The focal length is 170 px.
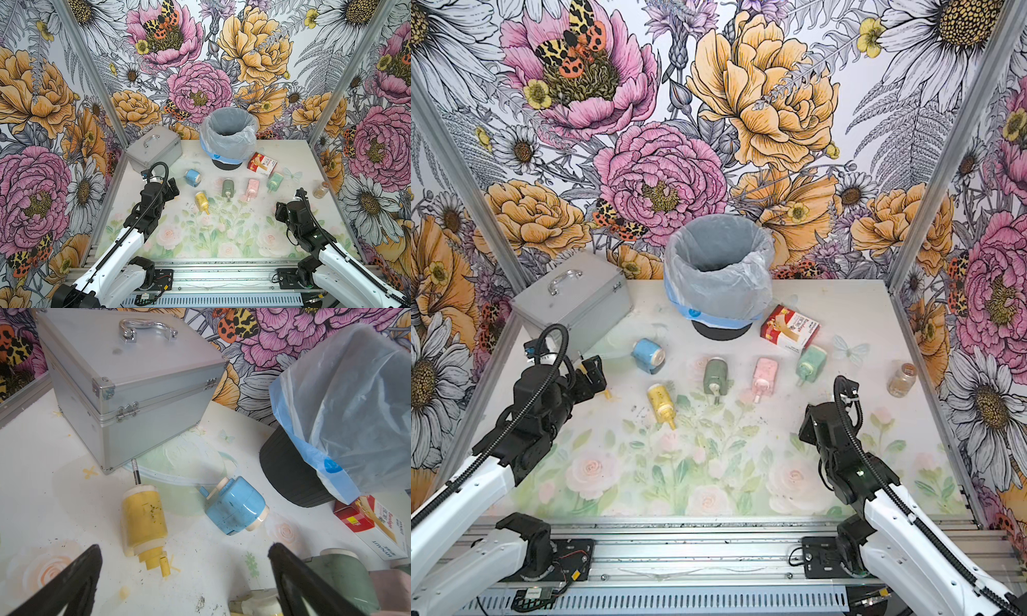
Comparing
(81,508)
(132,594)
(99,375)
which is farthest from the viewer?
(81,508)

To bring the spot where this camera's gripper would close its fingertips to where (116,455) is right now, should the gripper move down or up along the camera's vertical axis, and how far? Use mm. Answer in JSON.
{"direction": "up", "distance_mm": 57}

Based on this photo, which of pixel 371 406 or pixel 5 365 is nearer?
pixel 371 406

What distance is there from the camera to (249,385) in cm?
50.1

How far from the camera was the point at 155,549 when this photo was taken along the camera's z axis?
182mm

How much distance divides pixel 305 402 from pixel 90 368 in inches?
12.85

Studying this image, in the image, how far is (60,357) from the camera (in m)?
0.19

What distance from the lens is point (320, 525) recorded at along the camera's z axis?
0.42 metres

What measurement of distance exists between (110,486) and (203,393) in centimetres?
23.3

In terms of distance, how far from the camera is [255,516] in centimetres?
25.9

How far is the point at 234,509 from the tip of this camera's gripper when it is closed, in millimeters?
177

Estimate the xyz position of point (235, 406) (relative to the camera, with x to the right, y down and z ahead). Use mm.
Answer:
(92, -165, 553)

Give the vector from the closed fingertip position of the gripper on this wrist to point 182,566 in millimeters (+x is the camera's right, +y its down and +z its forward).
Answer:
(-26, 95, 159)

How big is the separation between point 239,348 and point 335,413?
0.907 feet

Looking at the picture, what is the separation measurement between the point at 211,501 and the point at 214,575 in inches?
4.46

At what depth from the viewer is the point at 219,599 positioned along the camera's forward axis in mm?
254

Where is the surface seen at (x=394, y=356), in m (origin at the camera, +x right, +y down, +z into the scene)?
(0.225, -0.120, 0.229)

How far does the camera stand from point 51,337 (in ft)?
0.60

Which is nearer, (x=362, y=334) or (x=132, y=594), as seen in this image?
(x=132, y=594)

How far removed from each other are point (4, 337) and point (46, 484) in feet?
0.92

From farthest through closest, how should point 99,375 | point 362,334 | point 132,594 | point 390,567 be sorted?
point 390,567 → point 362,334 → point 132,594 → point 99,375

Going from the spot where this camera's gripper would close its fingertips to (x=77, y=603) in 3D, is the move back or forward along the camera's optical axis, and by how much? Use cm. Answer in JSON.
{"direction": "back", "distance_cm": 2.0}

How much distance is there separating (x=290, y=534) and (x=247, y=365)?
390mm

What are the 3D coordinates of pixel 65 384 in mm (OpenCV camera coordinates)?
(-190, -99, 214)

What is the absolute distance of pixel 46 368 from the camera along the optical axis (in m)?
0.39

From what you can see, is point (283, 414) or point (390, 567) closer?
point (283, 414)

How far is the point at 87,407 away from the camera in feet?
0.64
